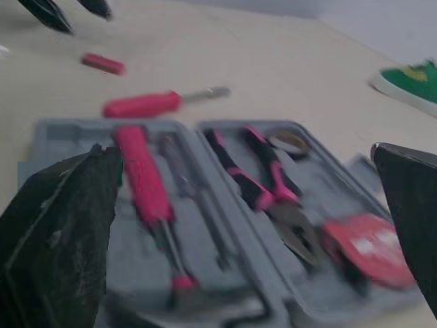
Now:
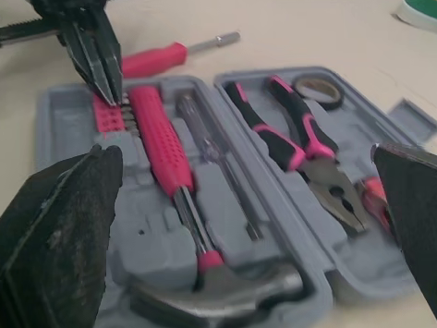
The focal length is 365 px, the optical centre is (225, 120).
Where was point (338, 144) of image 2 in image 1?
[302, 190]
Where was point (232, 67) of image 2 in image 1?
[213, 116]
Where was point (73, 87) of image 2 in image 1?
[67, 120]
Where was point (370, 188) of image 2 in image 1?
[327, 230]
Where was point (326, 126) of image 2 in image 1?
[292, 173]
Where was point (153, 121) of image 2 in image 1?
[141, 157]
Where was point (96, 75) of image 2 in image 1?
moved
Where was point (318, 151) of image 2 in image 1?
[283, 194]
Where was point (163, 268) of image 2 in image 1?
[138, 286]
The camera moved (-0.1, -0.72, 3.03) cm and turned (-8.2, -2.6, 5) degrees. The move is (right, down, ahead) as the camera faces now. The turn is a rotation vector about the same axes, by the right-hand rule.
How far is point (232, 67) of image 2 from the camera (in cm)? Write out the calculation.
Match in image 1: (213, 116)
Lens distortion: small
Without the rotation = (213, 116) rotated by (8.2, 2.6, -5) degrees = (227, 64)
Disparity in x = 227 - 232 = -5 px, too small to triangulate
Estimated depth ~ 34.6 cm
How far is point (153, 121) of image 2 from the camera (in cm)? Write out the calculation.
Match in image 1: (141, 157)
Lens distortion: small
Without the rotation = (141, 157) rotated by (8.2, 2.6, -5) degrees = (160, 111)
Disparity in y = 111 - 121 = -10 px
Pixels from centre = 111 - 120 = -9 px
Depth = (focal length * move down - pixels from centre * move ahead) / disparity = (365 * (-0.72) - (-9) * 3.03) / (-10) = (-262.8 - (-27.27)) / (-10) = -235.53 / (-10) = 23.6 cm
